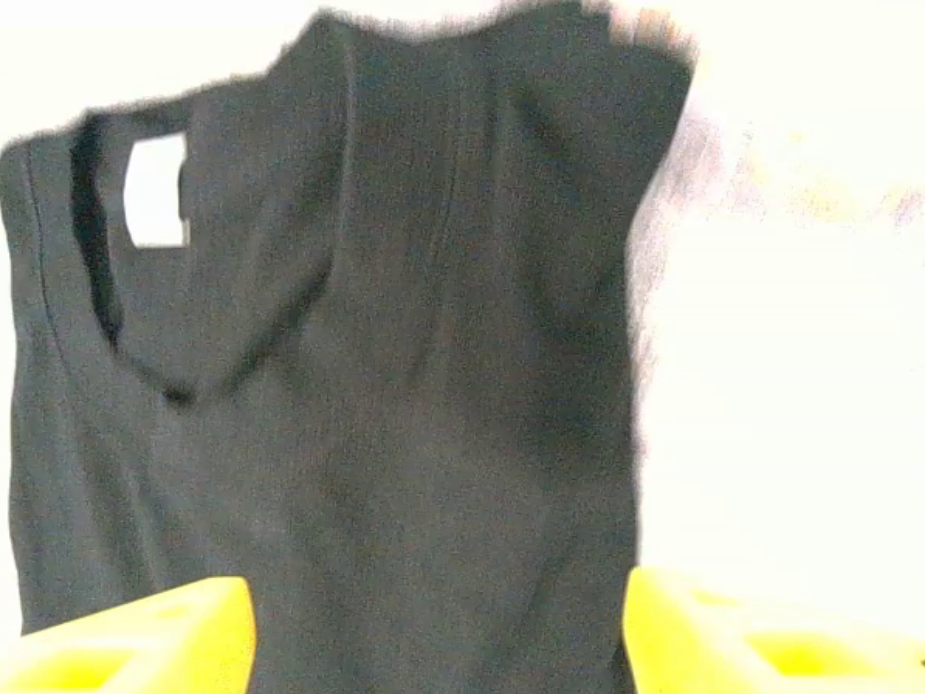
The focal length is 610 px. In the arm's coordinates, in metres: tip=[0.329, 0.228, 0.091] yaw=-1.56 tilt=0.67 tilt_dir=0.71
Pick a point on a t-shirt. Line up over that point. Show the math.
T-shirt: at (462, 419)
Where the gripper would land: (561, 519)
Offset right in the image: about -0.024 m
Offset up in the image: about 0.026 m
Image right, in the arm's axes = (cos(yaw), sin(yaw)) = (cos(-1.56), sin(-1.56)) = (0.011, -1.000)
Image up, in the arm's axes = (-sin(yaw), cos(yaw)) = (1.000, 0.011)
Move = offset right * image right + offset up * image up = -0.024 * (0.011, -1.000) + 0.026 * (1.000, 0.011) = (0.026, 0.024) m
Target = tip + move = (0.329, 0.228) + (0.026, 0.024) = (0.355, 0.252) m
Distance to move = sqrt(0.026^2 + 0.024^2) = 0.035 m
Lined up to begin with (within 0.02 m)? 0.035 >= 0.02, so no
